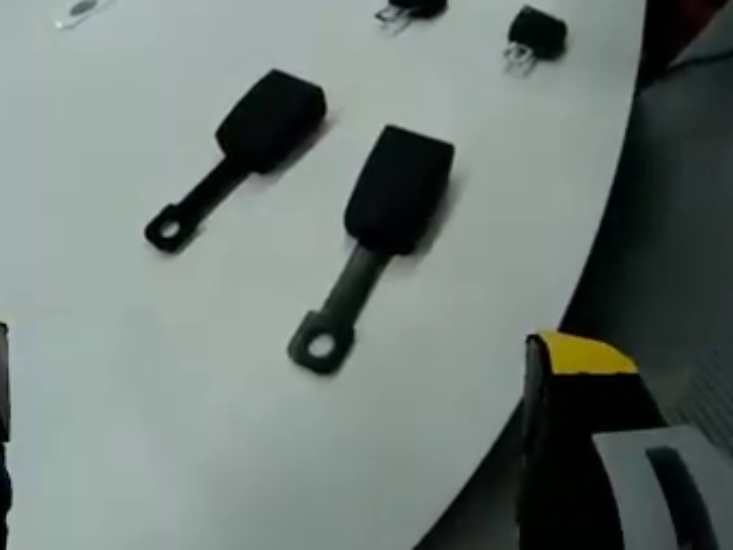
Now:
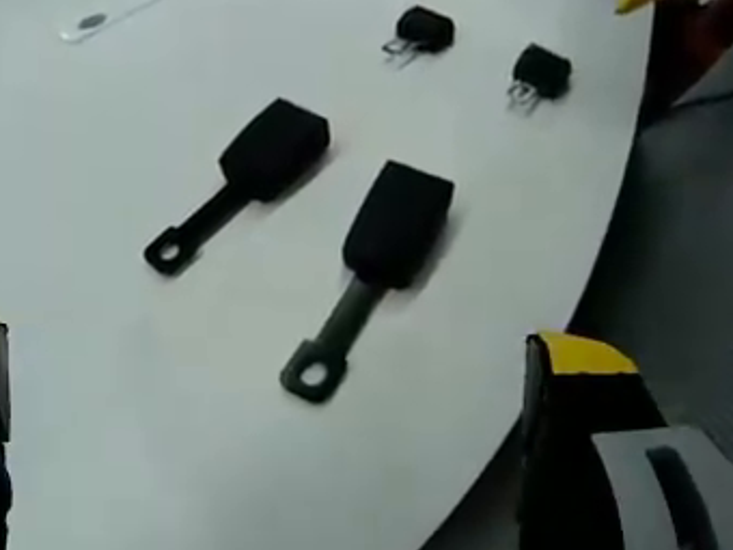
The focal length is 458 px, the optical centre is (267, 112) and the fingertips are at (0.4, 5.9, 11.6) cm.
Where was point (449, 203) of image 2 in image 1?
[450, 166]
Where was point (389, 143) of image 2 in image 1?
[386, 109]
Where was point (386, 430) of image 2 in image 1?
[396, 401]
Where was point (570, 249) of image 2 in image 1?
[573, 211]
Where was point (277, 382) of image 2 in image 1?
[283, 355]
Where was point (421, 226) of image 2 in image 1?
[422, 190]
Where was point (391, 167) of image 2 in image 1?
[389, 131]
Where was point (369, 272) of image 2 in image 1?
[373, 240]
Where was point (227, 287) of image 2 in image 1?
[228, 262]
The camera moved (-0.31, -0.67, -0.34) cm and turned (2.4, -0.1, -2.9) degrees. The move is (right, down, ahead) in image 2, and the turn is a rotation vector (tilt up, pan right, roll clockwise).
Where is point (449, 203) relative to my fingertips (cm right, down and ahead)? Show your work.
Same point in image 1: (450, 166)
Lens distortion: small
Without the rotation = (450, 166) rotated by (-2.4, 0.1, 2.9) degrees = (449, 195)
Parallax in y = 195 - 203 = -8 px, too small to triangulate
Depth by eye ~ 26.7 cm
Right of the camera ~ 11.4 cm
Down from the camera ~ 5.7 cm
Offset = (right, down, depth) - fingertips = (11.4, 5.7, 26.7) - (0.4, 5.9, 11.6) = (11.0, -0.2, 15.1) cm
Would the fingertips close on that exact spot? no
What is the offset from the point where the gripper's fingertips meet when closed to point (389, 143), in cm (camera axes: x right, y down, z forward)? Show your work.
Same point in image 1: (386, 109)
Lens distortion: small
Without the rotation = (386, 109) rotated by (-2.4, 0.1, 2.9) degrees = (386, 134)
Parallax in y = 134 - 143 = -9 px, too small to triangulate
Depth by eye ~ 34.4 cm
Right of the camera ~ 9.4 cm
Down from the camera ~ 2.4 cm
Offset = (right, down, depth) - fingertips = (9.4, 2.4, 34.4) - (0.4, 5.9, 11.6) = (9.0, -3.5, 22.8) cm
Would the fingertips close on that exact spot? no
